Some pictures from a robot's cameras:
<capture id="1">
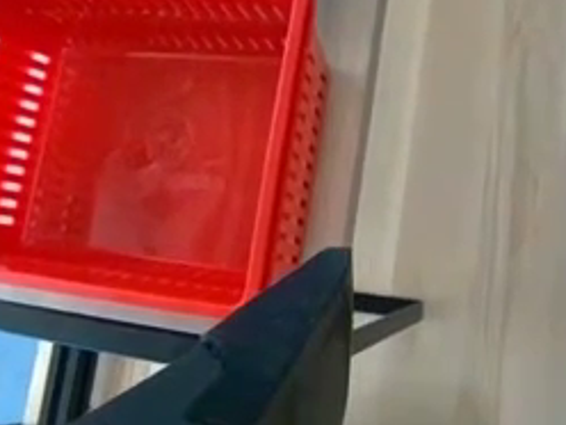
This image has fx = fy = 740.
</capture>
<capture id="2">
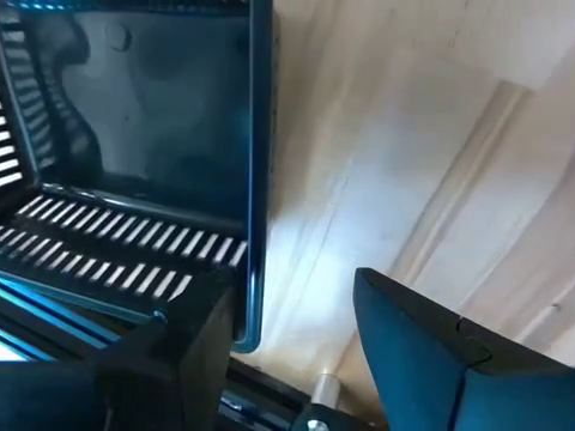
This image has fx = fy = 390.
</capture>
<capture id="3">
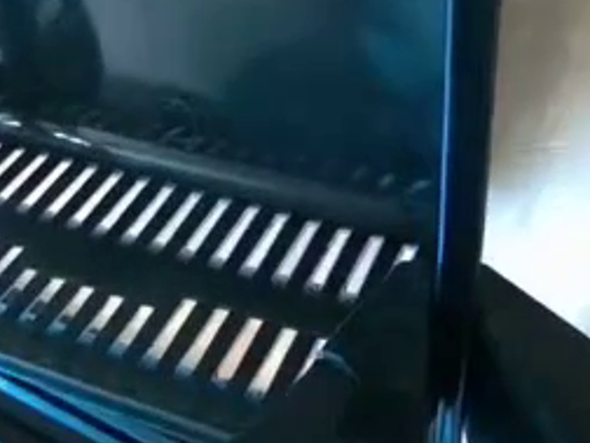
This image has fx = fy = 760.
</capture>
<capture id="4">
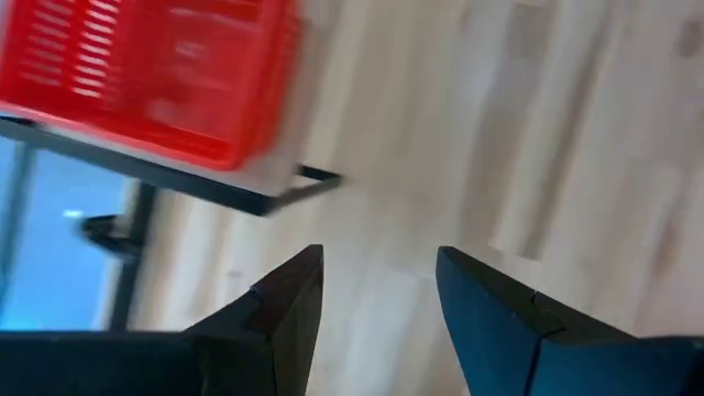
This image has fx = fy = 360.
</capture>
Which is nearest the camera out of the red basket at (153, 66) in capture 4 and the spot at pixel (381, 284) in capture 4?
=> red basket at (153, 66) in capture 4
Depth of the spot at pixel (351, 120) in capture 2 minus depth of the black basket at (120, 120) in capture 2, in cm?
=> -2.6
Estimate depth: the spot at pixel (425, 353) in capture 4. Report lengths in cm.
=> 35.7
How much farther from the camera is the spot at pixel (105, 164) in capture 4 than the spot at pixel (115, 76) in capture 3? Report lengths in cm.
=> 4.2
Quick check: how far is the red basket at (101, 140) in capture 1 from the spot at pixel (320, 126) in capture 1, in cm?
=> 10.1
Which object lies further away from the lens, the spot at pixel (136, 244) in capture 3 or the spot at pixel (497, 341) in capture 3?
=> spot at pixel (136, 244) in capture 3
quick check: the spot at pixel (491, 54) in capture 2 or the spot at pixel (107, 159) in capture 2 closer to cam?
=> spot at pixel (491, 54) in capture 2
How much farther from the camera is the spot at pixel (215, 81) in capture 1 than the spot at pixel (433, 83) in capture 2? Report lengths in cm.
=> 19.4
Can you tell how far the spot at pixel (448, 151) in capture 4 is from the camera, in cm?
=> 35.0
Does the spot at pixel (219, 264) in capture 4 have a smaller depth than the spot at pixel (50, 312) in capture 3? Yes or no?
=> no
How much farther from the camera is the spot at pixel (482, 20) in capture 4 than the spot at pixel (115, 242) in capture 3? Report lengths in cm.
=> 17.9
